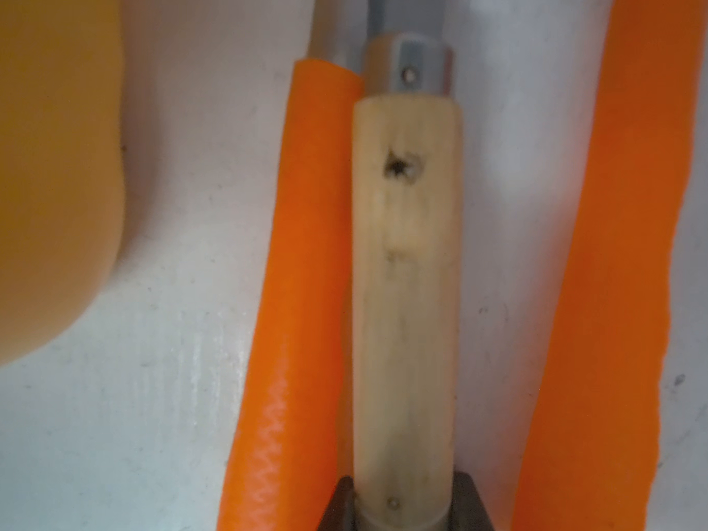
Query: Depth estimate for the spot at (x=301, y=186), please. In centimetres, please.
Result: 7.2 centimetres
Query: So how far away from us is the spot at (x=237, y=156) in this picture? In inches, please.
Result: 3.2 inches
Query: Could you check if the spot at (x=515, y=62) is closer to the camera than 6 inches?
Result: yep
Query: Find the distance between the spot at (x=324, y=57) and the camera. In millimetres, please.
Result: 76 millimetres
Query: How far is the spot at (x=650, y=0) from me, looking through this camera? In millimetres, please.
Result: 65 millimetres
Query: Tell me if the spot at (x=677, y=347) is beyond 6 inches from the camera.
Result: nope
